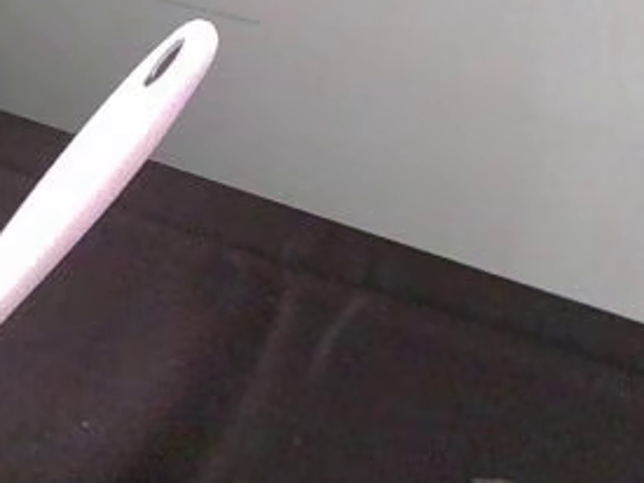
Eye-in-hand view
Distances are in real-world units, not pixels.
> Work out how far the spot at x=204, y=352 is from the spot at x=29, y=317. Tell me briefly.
Roughly 2.7 inches in a straight line.
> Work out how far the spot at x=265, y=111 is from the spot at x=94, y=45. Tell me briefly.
Roughly 6.4 inches in a straight line.
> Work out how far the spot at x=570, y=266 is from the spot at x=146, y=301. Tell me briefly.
Roughly 18.9 inches in a straight line.
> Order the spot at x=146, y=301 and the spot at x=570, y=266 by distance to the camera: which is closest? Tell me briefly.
The spot at x=146, y=301, by the look of it.
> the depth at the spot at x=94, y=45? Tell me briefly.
Roughly 30.7 inches from the viewpoint.
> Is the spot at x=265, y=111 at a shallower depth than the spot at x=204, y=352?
Nope
